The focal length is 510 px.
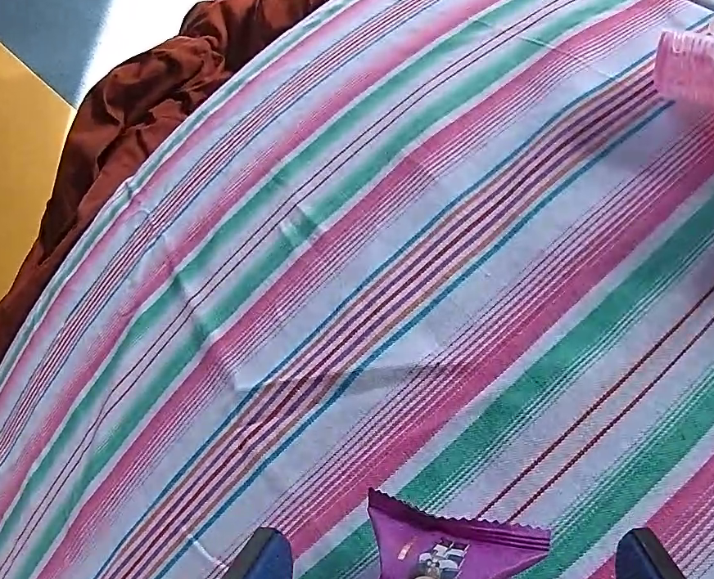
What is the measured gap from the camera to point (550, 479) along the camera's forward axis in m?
0.139

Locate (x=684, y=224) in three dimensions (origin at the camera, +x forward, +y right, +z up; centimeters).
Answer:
(15.7, 11.7, 3.0)

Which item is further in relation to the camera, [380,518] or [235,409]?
[235,409]

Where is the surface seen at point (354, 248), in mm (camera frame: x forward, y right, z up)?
(224, -2, 18)

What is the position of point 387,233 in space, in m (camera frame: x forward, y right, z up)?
(0.219, 0.013, 0.025)

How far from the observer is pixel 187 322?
0.846 ft

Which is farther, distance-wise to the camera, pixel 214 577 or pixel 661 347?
pixel 214 577

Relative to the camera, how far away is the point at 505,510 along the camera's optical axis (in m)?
0.141

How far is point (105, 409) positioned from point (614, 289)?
26.7cm

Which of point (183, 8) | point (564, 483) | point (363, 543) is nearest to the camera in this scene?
point (564, 483)

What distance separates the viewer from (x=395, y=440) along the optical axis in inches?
6.78

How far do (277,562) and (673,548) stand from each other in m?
0.111

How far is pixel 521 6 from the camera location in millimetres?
264

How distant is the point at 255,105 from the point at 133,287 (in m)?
0.142

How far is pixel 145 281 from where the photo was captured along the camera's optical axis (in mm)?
295

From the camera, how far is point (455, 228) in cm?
20.3

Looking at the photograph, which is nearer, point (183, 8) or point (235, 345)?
point (235, 345)

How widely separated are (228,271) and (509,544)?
0.195 m

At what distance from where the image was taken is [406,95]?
261 millimetres

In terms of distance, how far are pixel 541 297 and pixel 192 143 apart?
279 millimetres

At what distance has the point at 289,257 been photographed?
0.242 meters

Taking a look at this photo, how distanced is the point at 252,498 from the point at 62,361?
212mm

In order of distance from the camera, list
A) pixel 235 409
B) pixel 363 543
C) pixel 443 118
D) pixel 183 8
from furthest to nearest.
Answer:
pixel 183 8 > pixel 443 118 > pixel 235 409 > pixel 363 543
